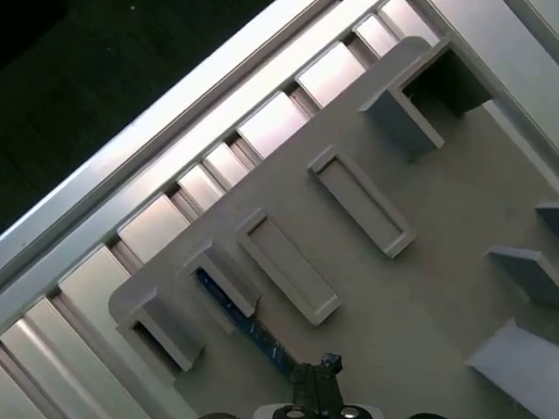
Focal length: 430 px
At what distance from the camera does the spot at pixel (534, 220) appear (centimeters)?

The camera is 21.2 cm from the spot at pixel (534, 220).

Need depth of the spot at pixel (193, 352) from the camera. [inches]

The spot at pixel (193, 352) sits about 7.8 in away.

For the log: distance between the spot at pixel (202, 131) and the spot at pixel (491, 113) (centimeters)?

They're about 14.7 cm apart.

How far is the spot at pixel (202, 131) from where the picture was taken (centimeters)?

21.8 cm from the camera.

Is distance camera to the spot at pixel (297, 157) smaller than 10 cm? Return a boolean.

false

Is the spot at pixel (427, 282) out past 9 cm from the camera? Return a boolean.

true

